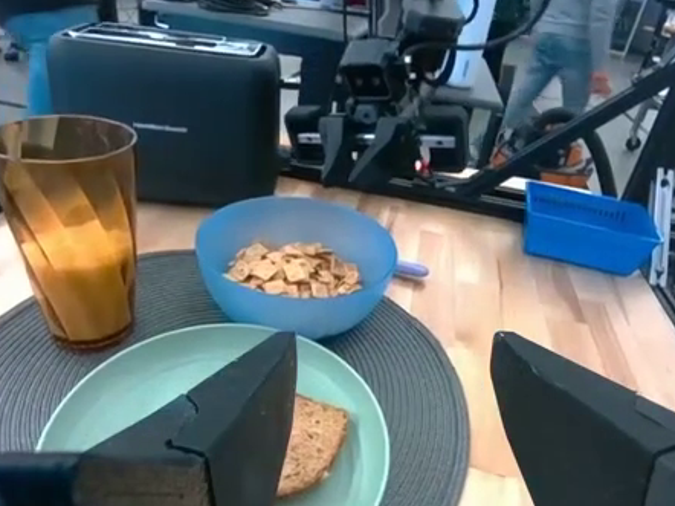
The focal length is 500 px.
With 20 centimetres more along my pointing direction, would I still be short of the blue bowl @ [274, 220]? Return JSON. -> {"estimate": true}
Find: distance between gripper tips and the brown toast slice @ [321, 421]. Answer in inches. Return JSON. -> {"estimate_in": 9}
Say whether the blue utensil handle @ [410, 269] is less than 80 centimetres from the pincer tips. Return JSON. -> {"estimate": true}
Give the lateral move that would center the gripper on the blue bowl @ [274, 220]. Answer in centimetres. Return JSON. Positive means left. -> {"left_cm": 9}
